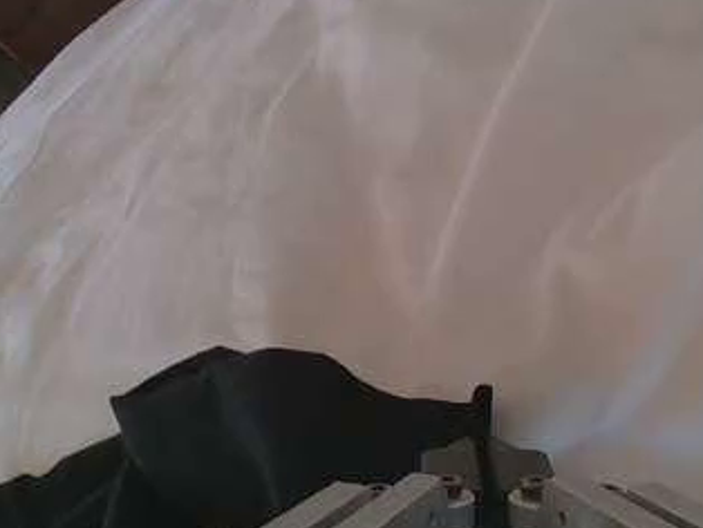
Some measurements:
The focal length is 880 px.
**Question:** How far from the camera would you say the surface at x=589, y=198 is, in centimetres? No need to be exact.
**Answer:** approx. 28 centimetres

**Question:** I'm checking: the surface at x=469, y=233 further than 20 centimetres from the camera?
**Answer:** yes

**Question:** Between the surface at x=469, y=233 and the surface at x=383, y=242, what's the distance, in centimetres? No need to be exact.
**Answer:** approx. 5 centimetres

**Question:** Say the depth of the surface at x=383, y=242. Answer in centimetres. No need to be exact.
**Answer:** approx. 35 centimetres

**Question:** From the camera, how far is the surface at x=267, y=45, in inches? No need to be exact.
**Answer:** approx. 24 inches

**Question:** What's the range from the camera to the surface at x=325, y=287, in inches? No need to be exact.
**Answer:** approx. 14 inches

